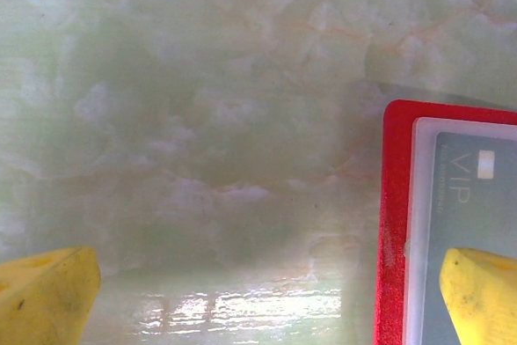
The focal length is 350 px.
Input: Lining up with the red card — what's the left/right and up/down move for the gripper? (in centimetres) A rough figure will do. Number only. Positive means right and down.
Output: 5, -1
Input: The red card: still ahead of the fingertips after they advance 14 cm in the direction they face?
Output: No.
